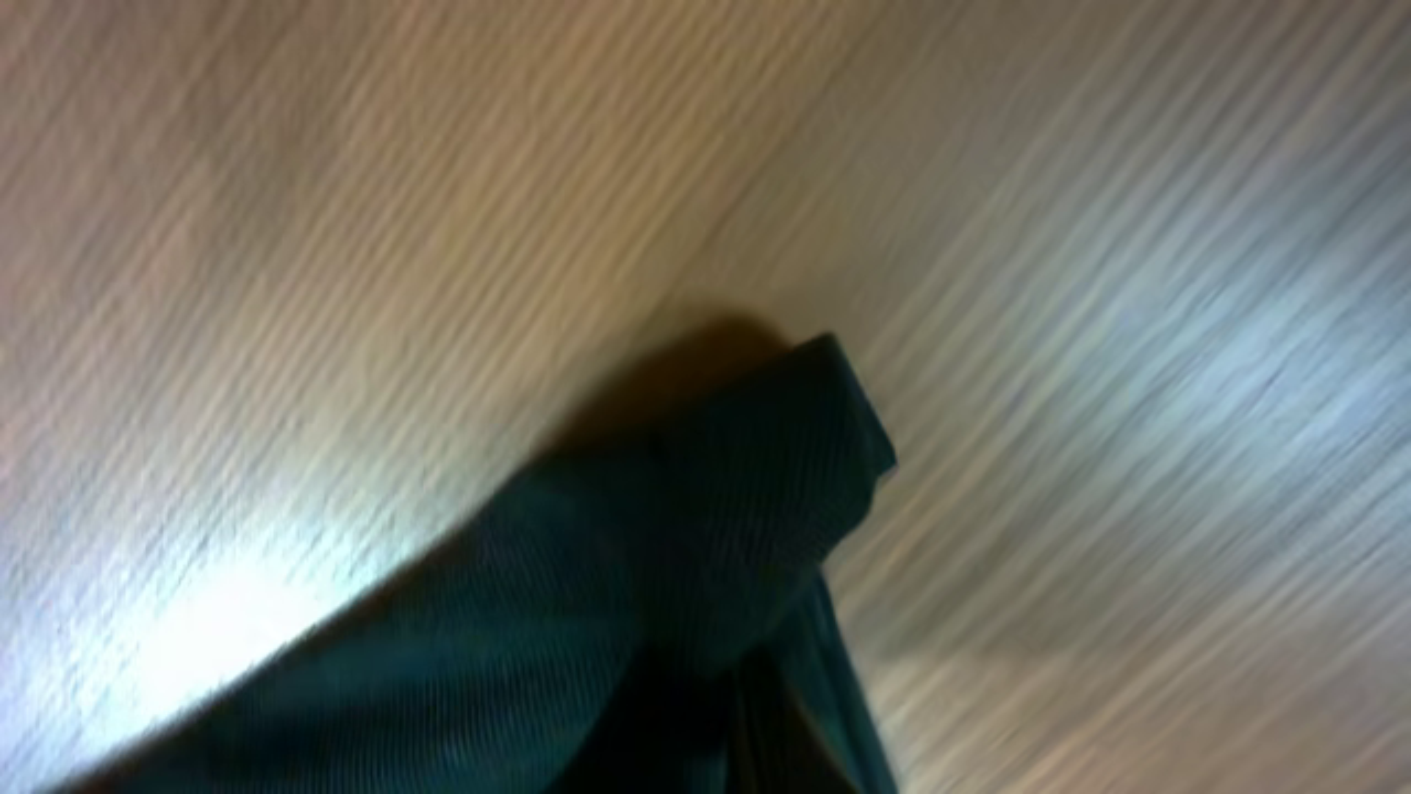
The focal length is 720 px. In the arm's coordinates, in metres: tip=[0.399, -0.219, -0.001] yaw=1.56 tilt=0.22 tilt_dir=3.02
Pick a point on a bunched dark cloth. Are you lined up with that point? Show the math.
Bunched dark cloth: pixel (660, 596)
Going straight down, the gripper lands at: (696, 635)
Error right in the picture ≈ -0.005 m
Error up in the picture ≈ 0.008 m
Picture right, in the arm's axes = (cos(yaw), sin(yaw)) = (cos(1.56), sin(1.56)) = (0.011, 1.000)
Picture up, in the arm's axes = (-sin(yaw), cos(yaw)) = (-1.000, 0.011)
Move = error right × picture right + error up × picture up = -0.005 × (0.011, 1.000) + 0.008 × (-1.000, 0.011) = (-0.008, -0.005) m
Goal = tip + move = (0.399, -0.219) + (-0.008, -0.005) = (0.391, -0.224) m
Length of the move = √((-0.008)² + (-0.005)²) = 0.009 m
Lined up (within 0.02 m)? 0.009 < 0.02, so yes
